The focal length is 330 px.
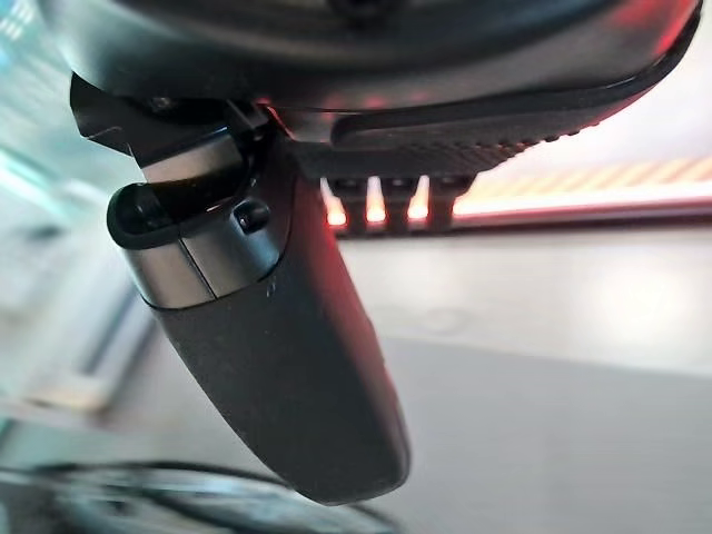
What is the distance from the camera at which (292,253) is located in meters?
0.07

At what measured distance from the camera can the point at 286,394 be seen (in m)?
0.08

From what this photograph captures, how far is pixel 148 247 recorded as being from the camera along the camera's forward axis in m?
0.06

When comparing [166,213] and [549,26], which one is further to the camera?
[166,213]

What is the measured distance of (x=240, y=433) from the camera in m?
0.08

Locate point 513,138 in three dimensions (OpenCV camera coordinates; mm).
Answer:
(29, -26, 62)

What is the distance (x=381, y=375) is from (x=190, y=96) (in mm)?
73

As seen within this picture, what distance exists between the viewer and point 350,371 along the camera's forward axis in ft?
0.27

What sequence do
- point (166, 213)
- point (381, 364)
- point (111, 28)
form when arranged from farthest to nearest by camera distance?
point (381, 364), point (166, 213), point (111, 28)

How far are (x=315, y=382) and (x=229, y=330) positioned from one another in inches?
0.92

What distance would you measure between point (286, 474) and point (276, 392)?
0.096ft

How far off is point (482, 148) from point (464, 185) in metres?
0.04

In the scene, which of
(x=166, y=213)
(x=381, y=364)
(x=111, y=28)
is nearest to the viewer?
(x=111, y=28)

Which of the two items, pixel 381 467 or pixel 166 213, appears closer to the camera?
pixel 166 213

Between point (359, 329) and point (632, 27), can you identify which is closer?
point (632, 27)

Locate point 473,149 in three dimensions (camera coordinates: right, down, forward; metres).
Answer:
(0.024, -0.027, 0.070)

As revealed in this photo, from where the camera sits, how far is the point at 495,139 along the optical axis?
0.209 feet

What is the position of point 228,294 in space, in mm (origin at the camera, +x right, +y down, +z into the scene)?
(-24, 3, 64)

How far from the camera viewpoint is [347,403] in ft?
0.28

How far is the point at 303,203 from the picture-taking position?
0.07 metres

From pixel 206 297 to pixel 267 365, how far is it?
0.02 metres

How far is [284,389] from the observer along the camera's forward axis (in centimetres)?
7.7
